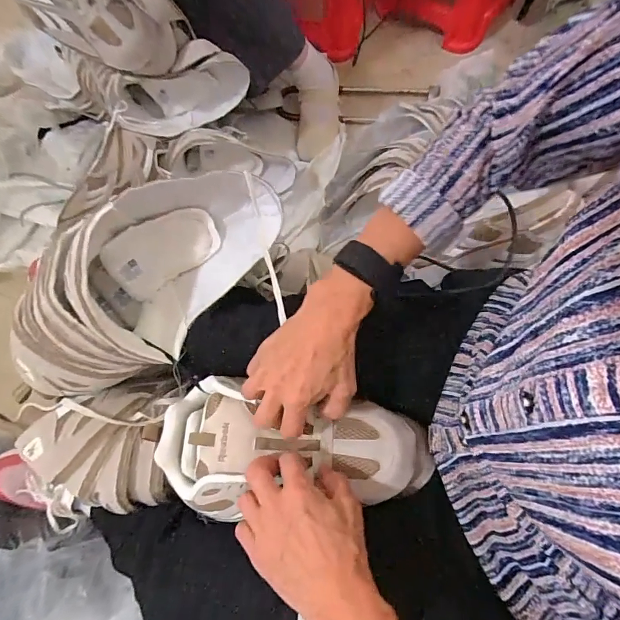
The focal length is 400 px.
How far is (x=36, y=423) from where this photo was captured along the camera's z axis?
446 mm

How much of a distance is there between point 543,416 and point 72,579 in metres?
0.638

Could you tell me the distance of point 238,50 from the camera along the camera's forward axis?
828 mm

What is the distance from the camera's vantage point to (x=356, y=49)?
3.452 feet

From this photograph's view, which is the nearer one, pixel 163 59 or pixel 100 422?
pixel 100 422

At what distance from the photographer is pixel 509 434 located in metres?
0.252

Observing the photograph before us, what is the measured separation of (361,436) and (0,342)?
2.654ft

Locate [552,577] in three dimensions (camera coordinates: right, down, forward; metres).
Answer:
(0.175, 0.193, 0.285)

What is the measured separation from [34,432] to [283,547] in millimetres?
330

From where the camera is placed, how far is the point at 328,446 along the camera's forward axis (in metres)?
0.378

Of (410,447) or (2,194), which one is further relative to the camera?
(2,194)

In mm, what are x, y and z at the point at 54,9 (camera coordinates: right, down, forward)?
(-363, -427, 563)

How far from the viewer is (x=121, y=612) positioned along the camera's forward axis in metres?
0.491

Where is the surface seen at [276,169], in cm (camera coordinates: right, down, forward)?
(-7.0, -29.6, 83.6)

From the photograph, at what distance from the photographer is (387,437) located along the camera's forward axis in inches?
14.93

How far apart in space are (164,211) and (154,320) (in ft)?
0.429

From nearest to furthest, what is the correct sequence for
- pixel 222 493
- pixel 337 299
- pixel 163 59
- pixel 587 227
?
1. pixel 587 227
2. pixel 337 299
3. pixel 222 493
4. pixel 163 59

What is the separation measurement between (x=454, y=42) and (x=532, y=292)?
116.8 centimetres

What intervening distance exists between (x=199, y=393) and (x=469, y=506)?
0.281 metres

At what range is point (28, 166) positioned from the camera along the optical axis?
923 mm

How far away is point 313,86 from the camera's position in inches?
36.55

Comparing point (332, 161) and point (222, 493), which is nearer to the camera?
point (222, 493)

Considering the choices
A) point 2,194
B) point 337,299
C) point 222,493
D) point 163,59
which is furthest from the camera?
point 2,194
